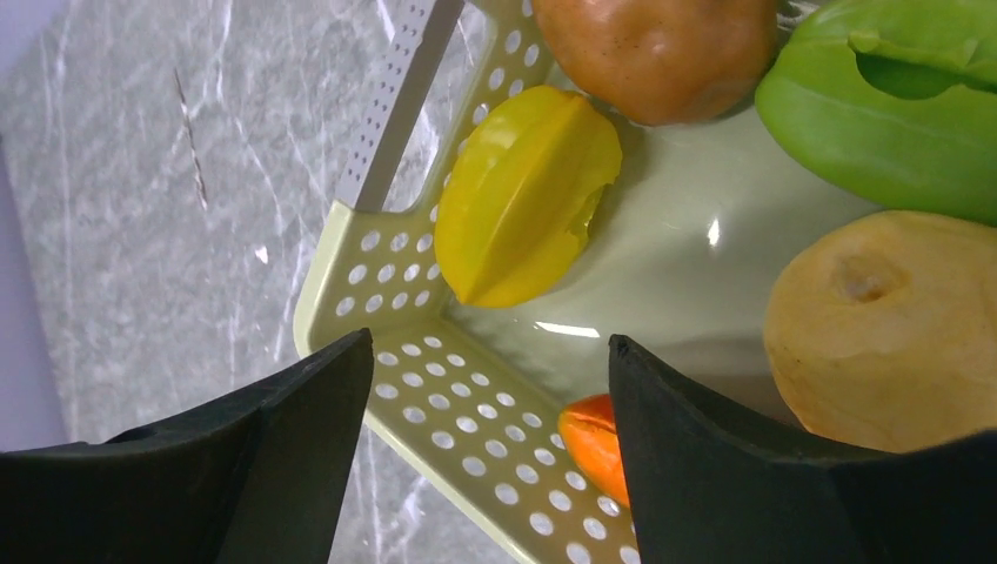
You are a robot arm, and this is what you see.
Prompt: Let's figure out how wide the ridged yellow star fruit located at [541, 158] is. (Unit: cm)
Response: Roughly 6 cm.

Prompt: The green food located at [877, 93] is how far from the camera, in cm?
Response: Roughly 14 cm.

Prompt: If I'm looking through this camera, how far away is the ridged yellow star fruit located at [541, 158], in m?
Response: Roughly 0.18 m.

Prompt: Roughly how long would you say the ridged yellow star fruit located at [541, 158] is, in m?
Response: Roughly 0.09 m.

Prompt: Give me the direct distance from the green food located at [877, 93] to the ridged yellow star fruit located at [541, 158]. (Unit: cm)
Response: Roughly 10 cm.

